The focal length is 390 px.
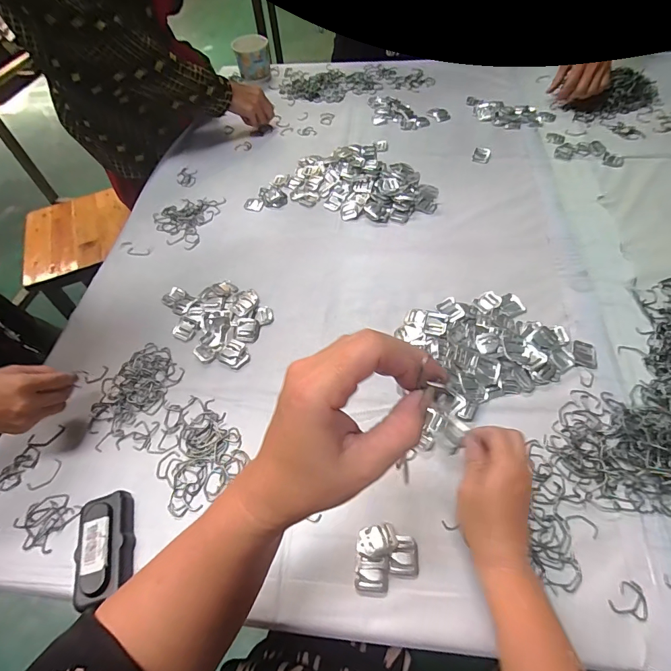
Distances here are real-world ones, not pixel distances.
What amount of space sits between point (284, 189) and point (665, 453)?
69.2 cm

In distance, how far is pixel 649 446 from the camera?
417 millimetres

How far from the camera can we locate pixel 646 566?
0.368 metres

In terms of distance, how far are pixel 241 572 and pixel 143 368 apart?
1.276 ft

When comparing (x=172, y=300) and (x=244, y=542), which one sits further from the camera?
(x=172, y=300)

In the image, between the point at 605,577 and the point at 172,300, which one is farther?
the point at 172,300

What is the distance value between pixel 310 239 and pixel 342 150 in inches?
10.97

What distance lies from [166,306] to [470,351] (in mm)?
448

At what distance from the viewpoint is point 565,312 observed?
1.779ft

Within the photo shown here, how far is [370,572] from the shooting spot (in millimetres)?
380

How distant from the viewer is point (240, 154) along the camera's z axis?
2.816ft

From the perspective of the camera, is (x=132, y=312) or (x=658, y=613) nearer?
(x=658, y=613)

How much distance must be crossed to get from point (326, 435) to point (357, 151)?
0.742 meters

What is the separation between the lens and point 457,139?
83.0cm

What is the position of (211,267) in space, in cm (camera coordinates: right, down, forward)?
(-20.6, -11.3, 65.5)

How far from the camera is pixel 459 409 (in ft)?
1.511

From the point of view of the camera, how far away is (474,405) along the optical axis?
46.7cm

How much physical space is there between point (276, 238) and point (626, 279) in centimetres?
54.1

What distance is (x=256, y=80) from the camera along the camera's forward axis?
1.068 m

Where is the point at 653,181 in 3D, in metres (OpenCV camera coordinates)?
(0.556, -0.269, 0.687)

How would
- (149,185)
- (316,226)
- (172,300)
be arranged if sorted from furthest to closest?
(149,185)
(316,226)
(172,300)

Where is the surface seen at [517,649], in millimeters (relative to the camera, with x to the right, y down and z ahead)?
(128, 221, 276)

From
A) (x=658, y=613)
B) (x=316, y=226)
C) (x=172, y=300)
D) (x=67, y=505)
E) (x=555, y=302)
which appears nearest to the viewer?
(x=658, y=613)
